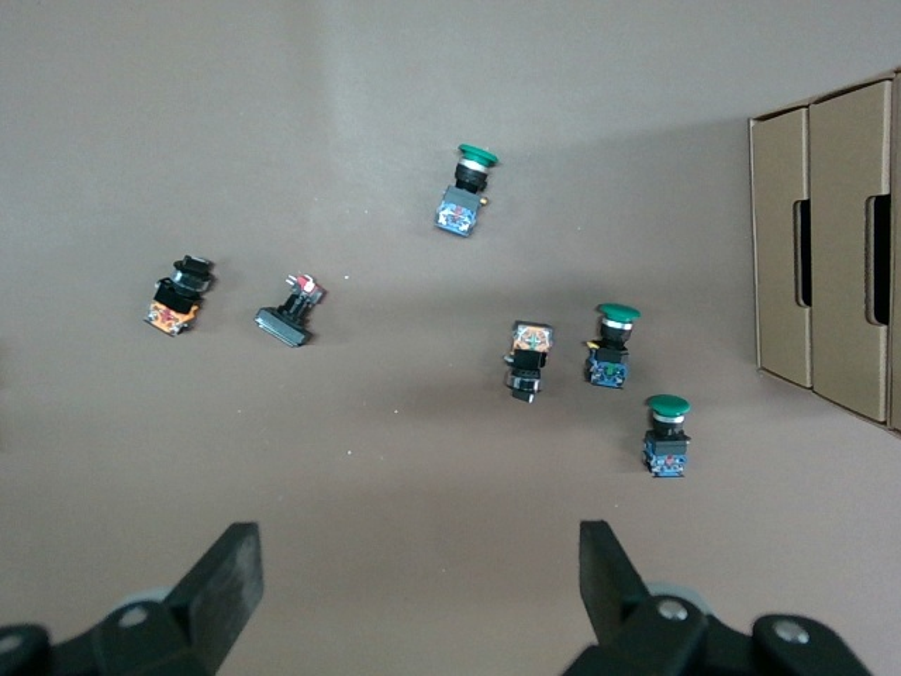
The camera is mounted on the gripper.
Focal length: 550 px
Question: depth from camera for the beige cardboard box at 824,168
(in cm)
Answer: About 40.9 cm

